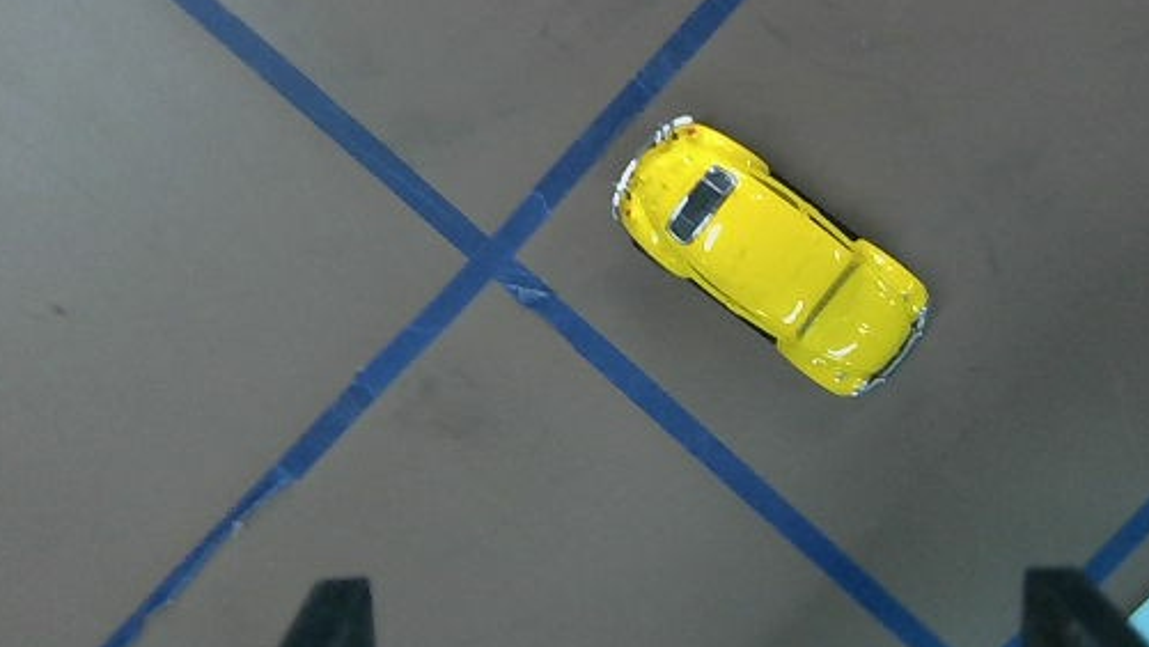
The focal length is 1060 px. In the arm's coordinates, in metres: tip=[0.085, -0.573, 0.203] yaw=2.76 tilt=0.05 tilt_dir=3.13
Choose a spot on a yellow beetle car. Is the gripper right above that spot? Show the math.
Yellow beetle car: at (702, 203)
Going straight down, the gripper lands at: (619, 338)
Offset right in the picture ≈ 0.025 m
Offset up in the picture ≈ 0.049 m
Picture right, in the arm's axes = (cos(yaw), sin(yaw)) = (cos(2.76), sin(2.76)) = (-0.928, 0.372)
Picture up, in the arm's axes = (-sin(yaw), cos(yaw)) = (-0.372, -0.928)
Move = offset right × picture right + offset up × picture up = 0.025 × (-0.928, 0.372) + 0.049 × (-0.372, -0.928) = (-0.041, -0.036) m
Target = tip + move = (0.085, -0.573) + (-0.041, -0.036) = (0.044, -0.609) m
Distance to move = √((-0.041)² + (-0.036)²) = 0.055 m
Lined up (within 0.02 m)? 0.055 ≥ 0.02, so no
